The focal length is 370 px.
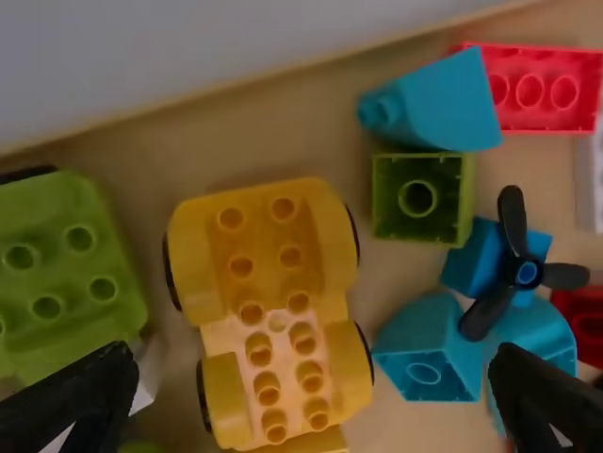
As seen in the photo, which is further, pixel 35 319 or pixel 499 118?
pixel 499 118

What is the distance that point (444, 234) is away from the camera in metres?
0.130

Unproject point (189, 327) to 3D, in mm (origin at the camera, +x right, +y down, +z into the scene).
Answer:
(-47, 38, 144)

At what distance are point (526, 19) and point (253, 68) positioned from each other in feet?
0.367

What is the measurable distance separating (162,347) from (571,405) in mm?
130

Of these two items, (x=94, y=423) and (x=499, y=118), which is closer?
(x=94, y=423)

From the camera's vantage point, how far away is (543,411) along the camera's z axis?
2.94 inches

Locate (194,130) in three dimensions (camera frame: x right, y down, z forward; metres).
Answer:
(-0.041, -0.035, 0.129)

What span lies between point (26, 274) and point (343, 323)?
0.099 metres

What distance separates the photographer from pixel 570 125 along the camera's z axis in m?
0.153

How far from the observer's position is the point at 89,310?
0.364 feet

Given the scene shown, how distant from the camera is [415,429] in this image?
181 millimetres

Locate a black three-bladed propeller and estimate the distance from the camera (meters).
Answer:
(513,221), 0.139 meters

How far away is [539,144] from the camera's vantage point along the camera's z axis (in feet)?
0.533

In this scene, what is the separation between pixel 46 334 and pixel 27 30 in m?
0.092

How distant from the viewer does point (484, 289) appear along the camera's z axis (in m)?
0.147

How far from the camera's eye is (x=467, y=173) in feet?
0.402
